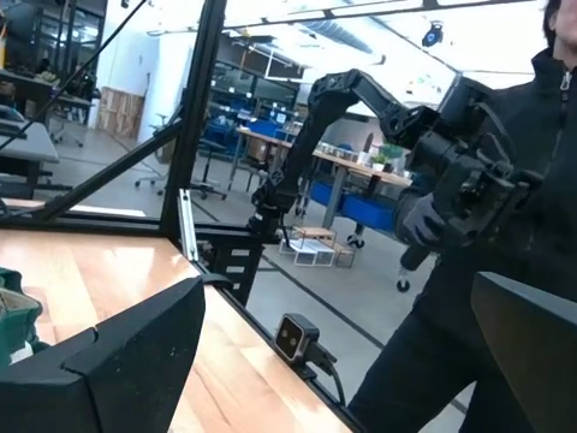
Seen from the camera, the surface at (255, 242) lies at a depth of 91.9 centimetres.
Seen from the camera, the surface at (134, 255) lies at a depth of 65.8 centimetres.
Seen from the camera, the surface at (10, 124) lies at a depth of 108.8 centimetres.
Seen from the camera, the surface at (255, 205) lies at a depth of 94.5 centimetres.
